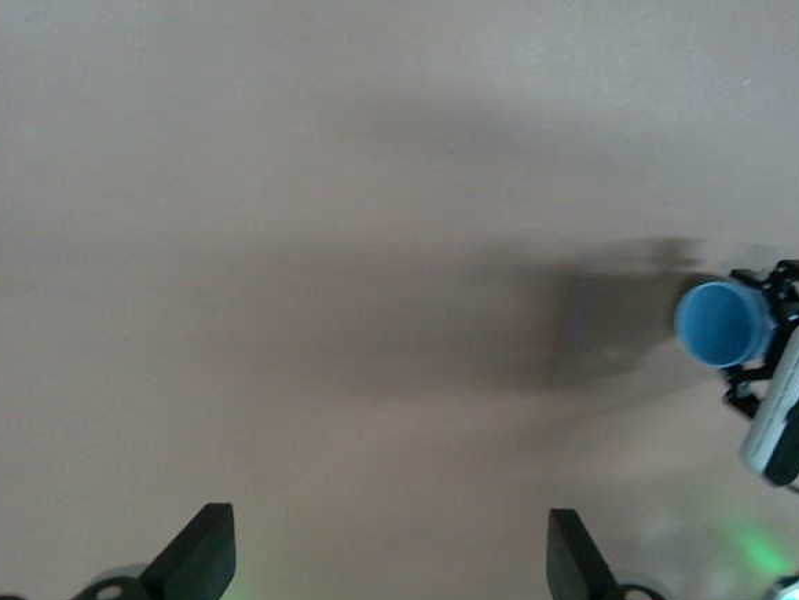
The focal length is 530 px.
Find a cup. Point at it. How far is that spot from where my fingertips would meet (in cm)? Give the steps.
Where the fingertips would meet: at (391, 537), depth ~ 16.4 cm
Cup: at (721, 324), depth ~ 49.6 cm
Forward = object depth - fingertip depth = 49.6 - 16.4 = 33.2 cm
Right of the fingertips ~ 28.8 cm
Down from the fingertips ~ -7.4 cm
Total distance = sqrt(forward**2 + right**2 + down**2) = sqrt(33.2**2 + 28.8**2 + (-7.4)**2) = 44.6 cm
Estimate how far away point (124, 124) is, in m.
0.357
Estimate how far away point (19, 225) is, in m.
0.368
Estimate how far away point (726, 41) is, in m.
0.437
